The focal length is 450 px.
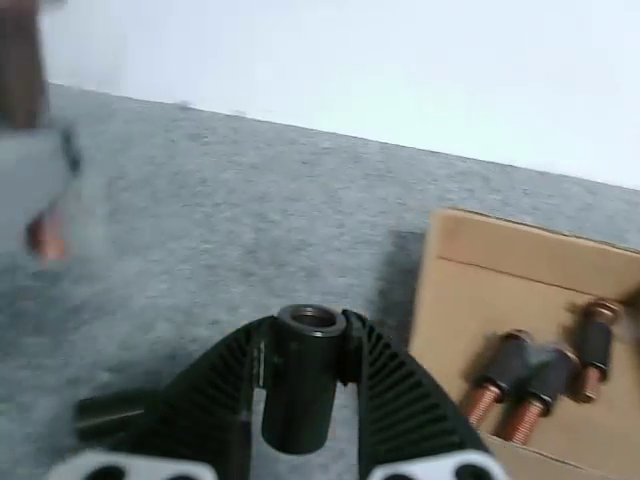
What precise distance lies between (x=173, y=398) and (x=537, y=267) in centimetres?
26.9

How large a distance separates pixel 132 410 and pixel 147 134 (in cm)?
28.8

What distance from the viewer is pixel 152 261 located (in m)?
0.286

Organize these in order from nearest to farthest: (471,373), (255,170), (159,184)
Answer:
(471,373) < (159,184) < (255,170)

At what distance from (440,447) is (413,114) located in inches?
15.23

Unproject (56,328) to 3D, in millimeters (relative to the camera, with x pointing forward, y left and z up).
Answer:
(239, 146, -47)

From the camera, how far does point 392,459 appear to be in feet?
0.250

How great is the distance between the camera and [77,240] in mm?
294

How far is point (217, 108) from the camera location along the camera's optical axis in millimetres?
463

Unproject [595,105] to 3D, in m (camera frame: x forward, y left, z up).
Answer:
(0.393, -0.229, 0.117)

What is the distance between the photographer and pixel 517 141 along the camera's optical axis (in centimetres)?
42.4

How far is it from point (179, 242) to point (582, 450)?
257 millimetres

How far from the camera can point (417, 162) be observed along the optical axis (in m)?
0.423

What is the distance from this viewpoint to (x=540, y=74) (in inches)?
15.21

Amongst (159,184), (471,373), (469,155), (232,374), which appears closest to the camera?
(232,374)

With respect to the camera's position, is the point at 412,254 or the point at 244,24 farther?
the point at 244,24

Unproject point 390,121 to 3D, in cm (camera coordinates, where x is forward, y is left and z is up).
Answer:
(43.6, -5.7, 11.5)

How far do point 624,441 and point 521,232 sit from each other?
0.125m

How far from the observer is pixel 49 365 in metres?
0.222

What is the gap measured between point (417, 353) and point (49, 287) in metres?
0.211

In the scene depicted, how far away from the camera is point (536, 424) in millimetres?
221

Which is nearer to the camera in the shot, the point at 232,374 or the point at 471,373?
the point at 232,374

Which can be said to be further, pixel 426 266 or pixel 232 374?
pixel 426 266
